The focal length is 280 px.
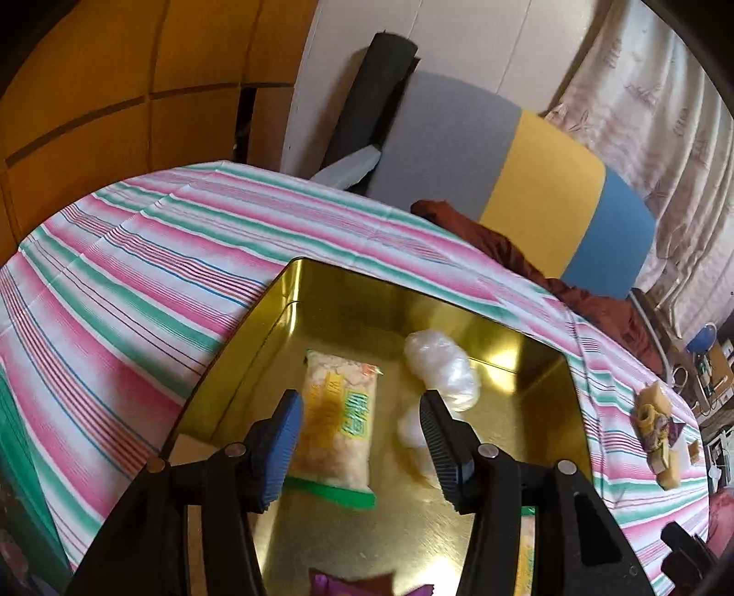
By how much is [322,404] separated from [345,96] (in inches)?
46.11

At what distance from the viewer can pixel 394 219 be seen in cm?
39.6

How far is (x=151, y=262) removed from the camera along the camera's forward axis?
0.234 metres

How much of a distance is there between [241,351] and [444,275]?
0.249 metres

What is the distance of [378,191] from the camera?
0.827 m

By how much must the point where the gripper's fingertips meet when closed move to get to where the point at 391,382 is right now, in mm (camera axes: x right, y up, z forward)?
(24, -13, 84)

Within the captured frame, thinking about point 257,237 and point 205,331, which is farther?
point 257,237

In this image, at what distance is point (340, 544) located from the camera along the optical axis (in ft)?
0.412

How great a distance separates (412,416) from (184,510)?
0.508ft

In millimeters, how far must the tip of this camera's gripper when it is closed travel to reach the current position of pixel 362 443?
47

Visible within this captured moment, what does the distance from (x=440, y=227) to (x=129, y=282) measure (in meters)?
0.434

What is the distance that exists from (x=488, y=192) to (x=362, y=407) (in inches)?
32.21

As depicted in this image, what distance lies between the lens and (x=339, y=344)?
0.749 feet

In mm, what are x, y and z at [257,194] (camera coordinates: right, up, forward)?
(-154, 188, 372)

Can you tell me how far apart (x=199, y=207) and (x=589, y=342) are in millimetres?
622

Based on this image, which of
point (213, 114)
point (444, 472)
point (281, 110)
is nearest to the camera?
point (444, 472)

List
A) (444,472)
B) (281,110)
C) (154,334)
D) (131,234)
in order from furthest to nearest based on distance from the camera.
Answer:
(281,110) → (131,234) → (154,334) → (444,472)

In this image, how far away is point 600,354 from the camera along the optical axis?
12.83 inches

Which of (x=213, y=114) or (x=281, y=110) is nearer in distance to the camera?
(x=213, y=114)

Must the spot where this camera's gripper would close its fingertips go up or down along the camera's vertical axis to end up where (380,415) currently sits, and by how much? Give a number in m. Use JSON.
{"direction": "down", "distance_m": 0.033}

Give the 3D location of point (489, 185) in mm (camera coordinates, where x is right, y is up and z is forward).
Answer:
(391, 409, 726)

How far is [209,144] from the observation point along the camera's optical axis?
625 millimetres

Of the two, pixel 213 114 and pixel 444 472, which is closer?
pixel 444 472

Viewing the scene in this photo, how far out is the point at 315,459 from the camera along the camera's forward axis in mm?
142

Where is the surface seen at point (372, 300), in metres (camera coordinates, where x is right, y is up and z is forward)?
(0.009, 0.016, 0.231)

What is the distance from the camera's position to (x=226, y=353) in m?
0.145

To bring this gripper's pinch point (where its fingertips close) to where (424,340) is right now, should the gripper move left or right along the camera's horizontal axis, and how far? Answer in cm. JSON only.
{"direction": "right", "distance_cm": 4.8}
